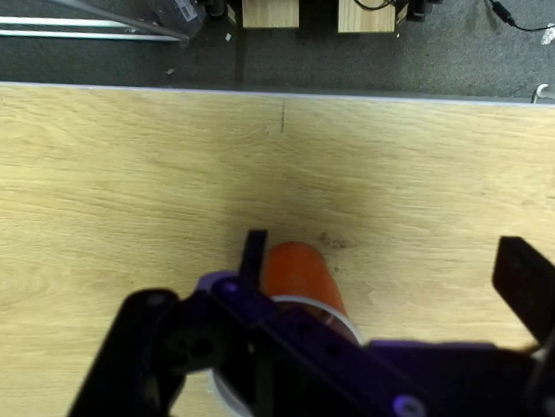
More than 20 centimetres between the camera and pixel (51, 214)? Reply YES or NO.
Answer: YES
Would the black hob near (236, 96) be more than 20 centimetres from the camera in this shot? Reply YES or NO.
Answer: I don't see a black hob.
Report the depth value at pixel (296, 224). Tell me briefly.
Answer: It's about 36.2 centimetres away.
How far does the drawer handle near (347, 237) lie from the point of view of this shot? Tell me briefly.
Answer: I can't see the drawer handle here.
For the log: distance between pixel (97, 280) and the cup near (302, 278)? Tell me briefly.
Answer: The distance is about 20.7 centimetres.
